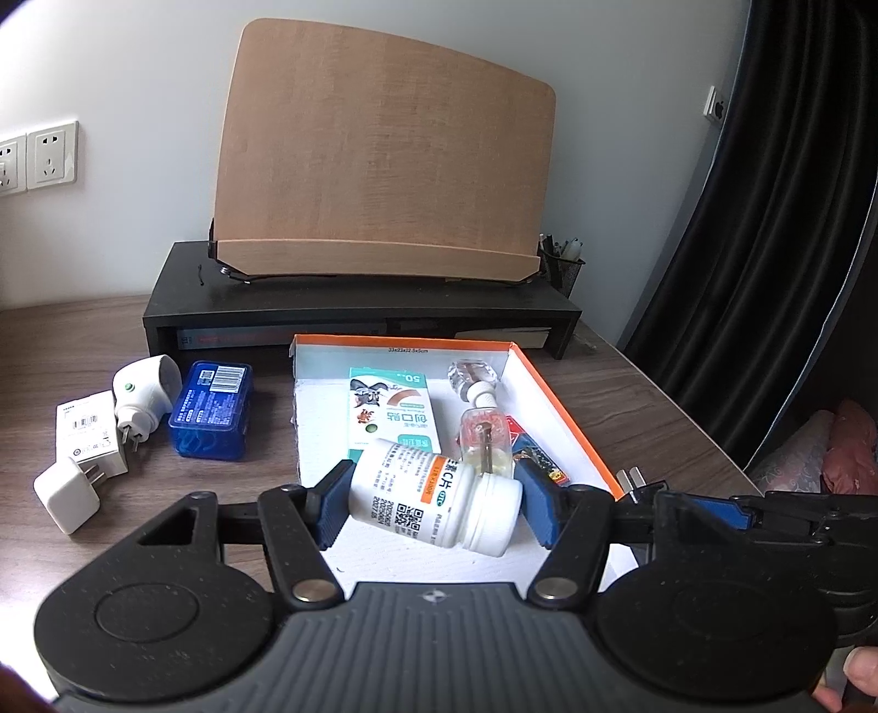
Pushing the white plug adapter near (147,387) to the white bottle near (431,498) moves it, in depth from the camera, closer
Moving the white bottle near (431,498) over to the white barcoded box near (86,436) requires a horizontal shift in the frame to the left.
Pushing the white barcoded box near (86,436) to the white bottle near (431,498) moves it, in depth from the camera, closer
